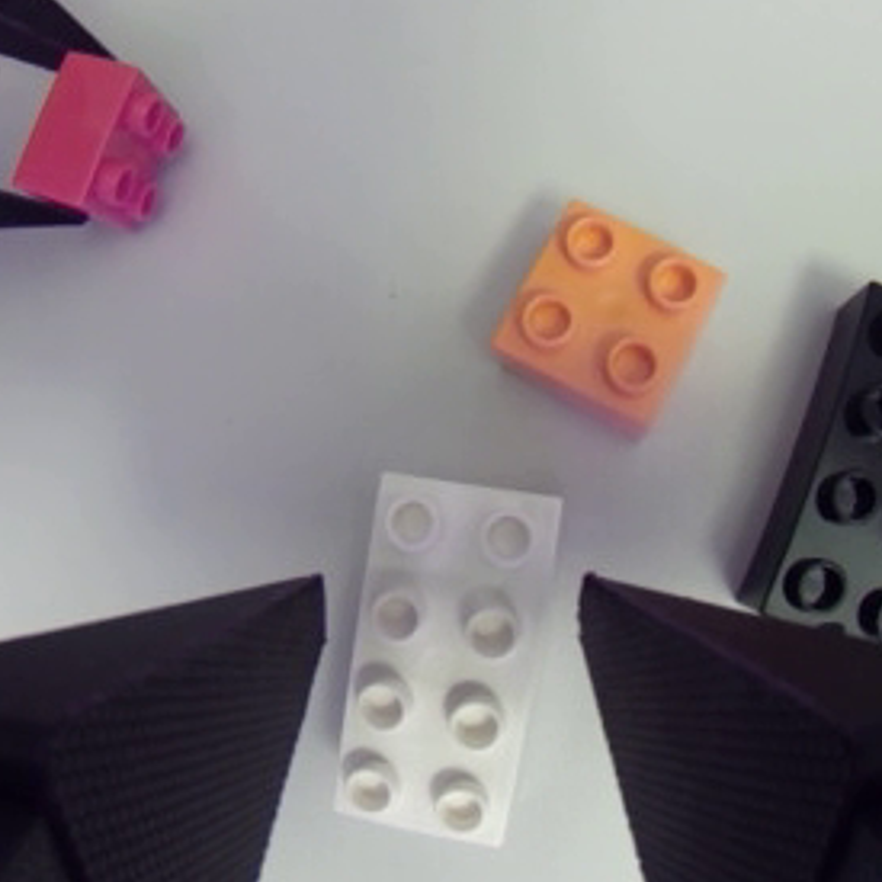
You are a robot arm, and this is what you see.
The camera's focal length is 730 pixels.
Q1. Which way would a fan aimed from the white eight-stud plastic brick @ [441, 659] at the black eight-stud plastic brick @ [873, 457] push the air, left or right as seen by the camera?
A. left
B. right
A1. B

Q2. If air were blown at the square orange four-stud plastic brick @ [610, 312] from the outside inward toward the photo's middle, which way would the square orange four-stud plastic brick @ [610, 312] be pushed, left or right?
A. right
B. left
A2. B

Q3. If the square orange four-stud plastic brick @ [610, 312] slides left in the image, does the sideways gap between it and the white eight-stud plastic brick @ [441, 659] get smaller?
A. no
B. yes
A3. B

